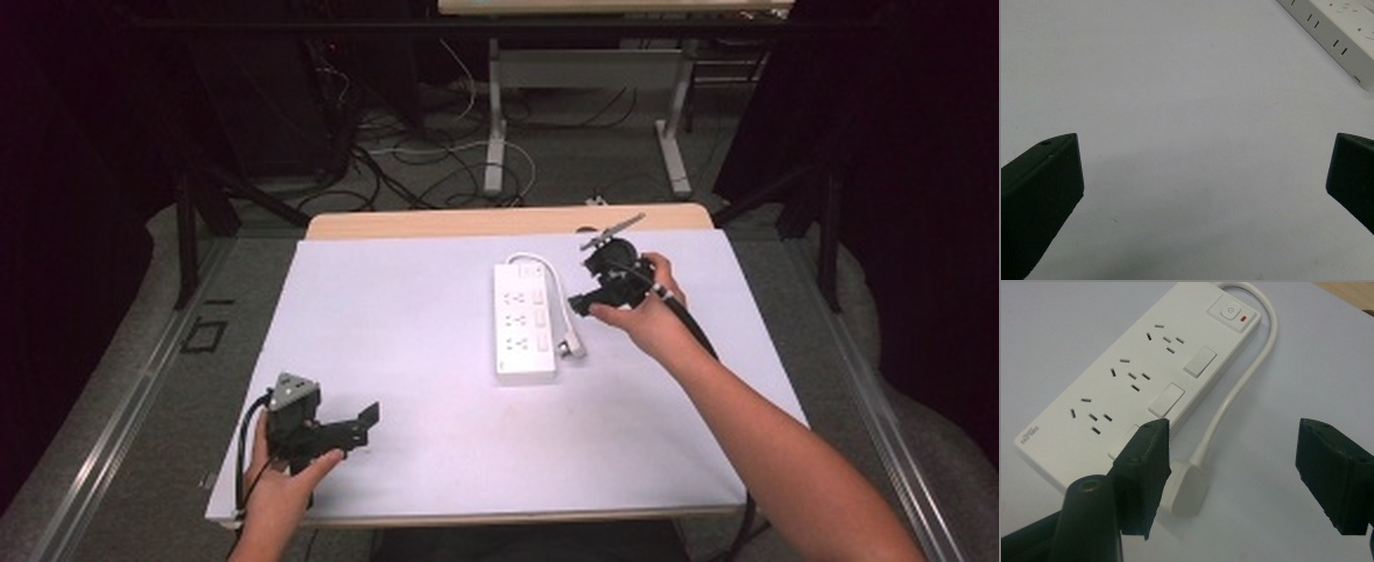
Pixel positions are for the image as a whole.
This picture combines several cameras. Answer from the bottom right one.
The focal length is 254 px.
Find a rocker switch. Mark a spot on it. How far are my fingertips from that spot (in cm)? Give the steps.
Where the fingertips would meet: pixel (1230, 441), depth ~ 11.2 cm
Rocker switch: pixel (1165, 399), depth ~ 19.7 cm
Ahead = object depth - fingertip depth = 19.7 - 11.2 = 8.5 cm
Right of the fingertips ~ -4.3 cm
Down from the fingertips ~ -2.6 cm
Total distance = sqrt(ahead**2 + right**2 + down**2) = sqrt(8.5**2 + (-4.3)**2 + (-2.6)**2) = 9.9 cm
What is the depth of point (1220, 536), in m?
0.190
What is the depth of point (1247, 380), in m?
0.206
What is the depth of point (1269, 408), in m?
0.226
